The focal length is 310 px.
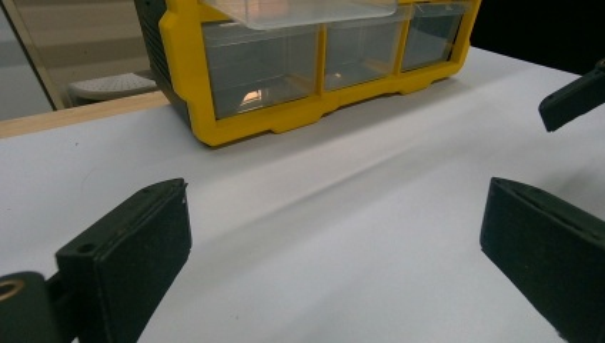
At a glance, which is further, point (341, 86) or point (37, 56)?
point (37, 56)

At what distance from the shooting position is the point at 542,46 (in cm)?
69.6

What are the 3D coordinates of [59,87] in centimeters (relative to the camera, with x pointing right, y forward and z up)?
(-90.7, 114.2, 31.1)

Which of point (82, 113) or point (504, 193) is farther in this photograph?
point (82, 113)

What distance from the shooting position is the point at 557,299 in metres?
0.063

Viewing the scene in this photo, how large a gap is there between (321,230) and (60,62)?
4.357ft

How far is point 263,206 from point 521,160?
24.7 cm

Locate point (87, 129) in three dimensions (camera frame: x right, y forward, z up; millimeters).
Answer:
(-218, 311, 43)

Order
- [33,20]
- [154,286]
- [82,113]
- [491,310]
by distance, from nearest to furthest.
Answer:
[154,286]
[491,310]
[82,113]
[33,20]

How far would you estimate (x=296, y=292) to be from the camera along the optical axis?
175 mm

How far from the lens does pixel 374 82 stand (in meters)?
0.370

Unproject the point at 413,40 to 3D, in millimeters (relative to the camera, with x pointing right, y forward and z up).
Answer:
(136, 382, 162)

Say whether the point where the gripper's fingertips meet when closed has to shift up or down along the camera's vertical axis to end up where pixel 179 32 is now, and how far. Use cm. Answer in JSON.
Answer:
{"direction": "up", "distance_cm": 10.4}

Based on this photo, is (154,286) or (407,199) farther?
(407,199)

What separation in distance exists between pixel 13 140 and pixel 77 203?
13.5 centimetres

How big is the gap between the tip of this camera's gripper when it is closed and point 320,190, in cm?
13.3

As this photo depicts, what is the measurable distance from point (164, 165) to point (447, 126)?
29.0cm

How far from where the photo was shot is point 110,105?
403mm

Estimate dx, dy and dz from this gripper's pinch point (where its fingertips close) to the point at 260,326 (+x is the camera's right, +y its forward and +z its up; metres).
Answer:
(-0.031, 0.045, -0.072)

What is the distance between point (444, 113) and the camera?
1.196 feet

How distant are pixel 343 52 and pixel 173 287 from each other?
270 millimetres

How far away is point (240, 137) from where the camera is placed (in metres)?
0.304

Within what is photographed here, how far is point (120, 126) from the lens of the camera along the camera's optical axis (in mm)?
316

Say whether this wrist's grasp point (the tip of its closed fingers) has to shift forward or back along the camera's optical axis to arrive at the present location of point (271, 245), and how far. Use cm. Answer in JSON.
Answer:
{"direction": "forward", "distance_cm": 8.7}

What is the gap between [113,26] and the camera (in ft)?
3.684

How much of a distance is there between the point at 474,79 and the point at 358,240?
1.254 feet

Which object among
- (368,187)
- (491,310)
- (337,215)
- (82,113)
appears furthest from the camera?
(82,113)
